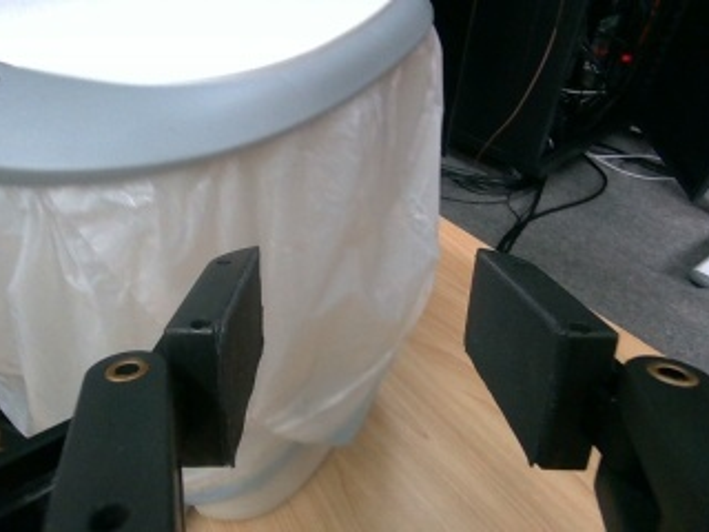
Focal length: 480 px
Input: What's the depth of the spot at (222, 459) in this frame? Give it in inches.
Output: 2.9 inches
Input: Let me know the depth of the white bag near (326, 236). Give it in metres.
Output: 0.151 metres
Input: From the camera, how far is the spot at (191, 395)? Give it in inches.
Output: 2.8 inches
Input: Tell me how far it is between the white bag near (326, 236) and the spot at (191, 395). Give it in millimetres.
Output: 86 millimetres
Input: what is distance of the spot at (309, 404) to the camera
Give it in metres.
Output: 0.195 metres
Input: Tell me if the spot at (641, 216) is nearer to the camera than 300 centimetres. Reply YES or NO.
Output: YES
